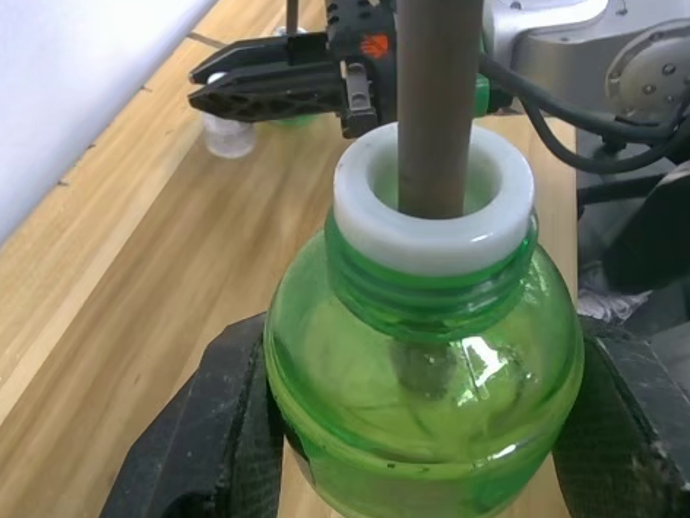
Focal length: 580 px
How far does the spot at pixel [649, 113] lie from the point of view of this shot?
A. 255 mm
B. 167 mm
A. 255 mm
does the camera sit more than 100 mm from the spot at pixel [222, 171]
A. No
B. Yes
B. Yes
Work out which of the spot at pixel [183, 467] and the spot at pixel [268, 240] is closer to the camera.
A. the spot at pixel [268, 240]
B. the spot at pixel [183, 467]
B. the spot at pixel [183, 467]
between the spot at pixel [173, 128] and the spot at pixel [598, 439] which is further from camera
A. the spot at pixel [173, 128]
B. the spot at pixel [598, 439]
A. the spot at pixel [173, 128]
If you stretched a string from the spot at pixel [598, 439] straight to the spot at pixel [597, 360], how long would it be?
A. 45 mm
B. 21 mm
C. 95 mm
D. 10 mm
D. 10 mm
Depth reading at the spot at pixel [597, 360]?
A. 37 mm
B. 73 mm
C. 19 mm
B. 73 mm
